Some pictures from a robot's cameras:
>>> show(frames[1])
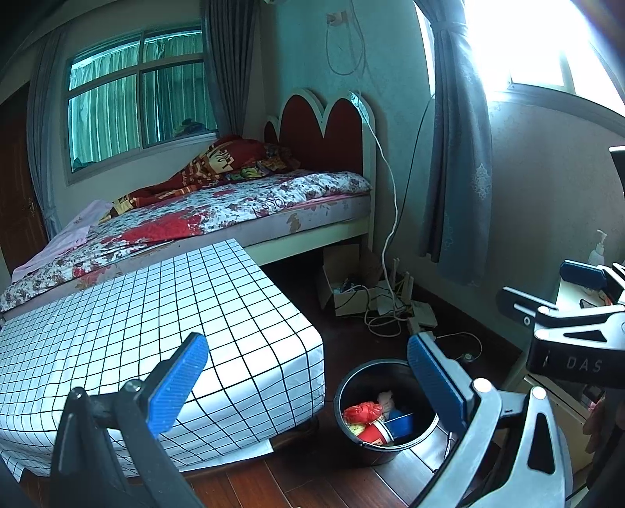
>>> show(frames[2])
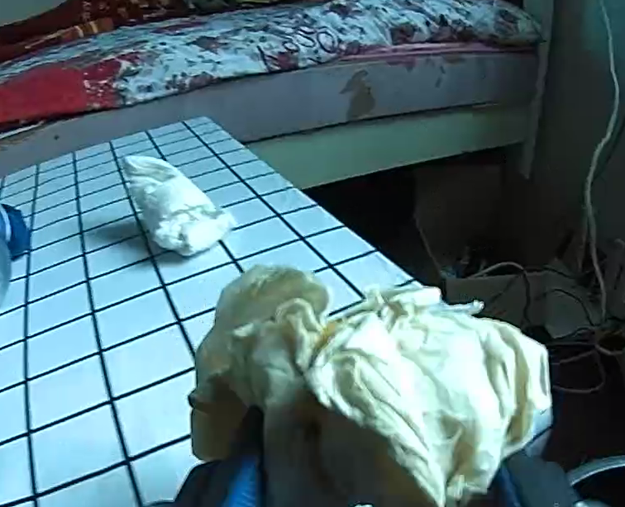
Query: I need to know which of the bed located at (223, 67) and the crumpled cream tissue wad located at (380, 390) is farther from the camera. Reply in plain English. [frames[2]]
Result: Comparing the bed located at (223, 67) with the crumpled cream tissue wad located at (380, 390), the object at greater depth is the bed.
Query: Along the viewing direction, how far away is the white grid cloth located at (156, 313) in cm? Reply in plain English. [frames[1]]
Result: In camera coordinates, the white grid cloth located at (156, 313) has a depth of 43.4 centimeters.
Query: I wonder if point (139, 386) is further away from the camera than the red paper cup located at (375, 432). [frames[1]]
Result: No
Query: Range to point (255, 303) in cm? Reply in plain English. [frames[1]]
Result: The distance between the lens and point (255, 303) is 43.9 centimeters.
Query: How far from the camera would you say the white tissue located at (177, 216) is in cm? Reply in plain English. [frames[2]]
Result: The white tissue located at (177, 216) is at a depth of 31.0 centimeters.
